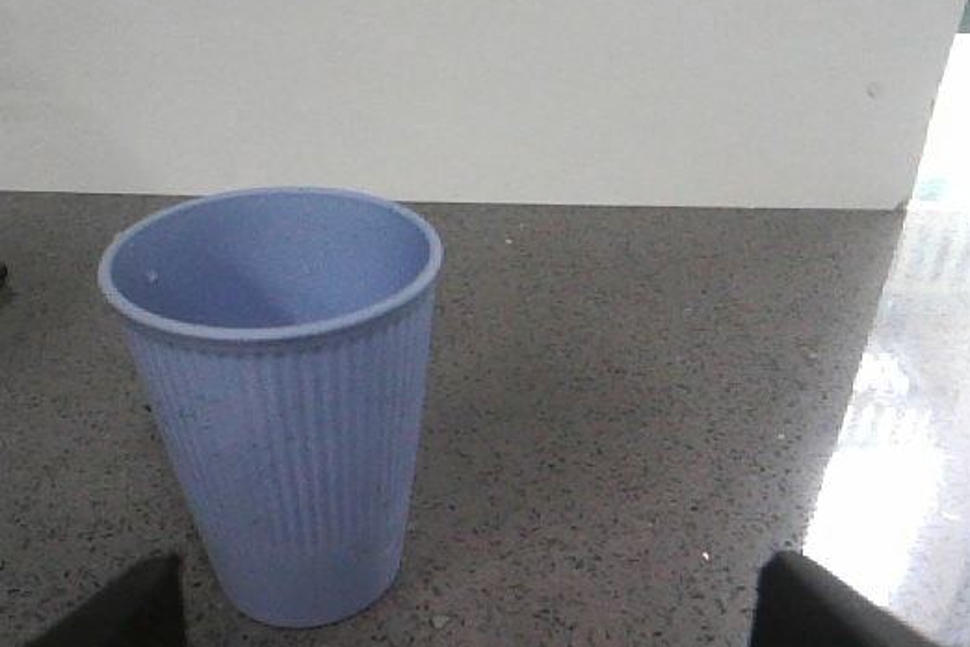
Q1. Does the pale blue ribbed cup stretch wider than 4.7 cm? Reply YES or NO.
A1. YES.

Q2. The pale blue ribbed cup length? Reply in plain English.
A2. Around 12.0 cm long.

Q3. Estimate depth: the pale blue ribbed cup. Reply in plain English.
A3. I'd estimate 27.4 cm.

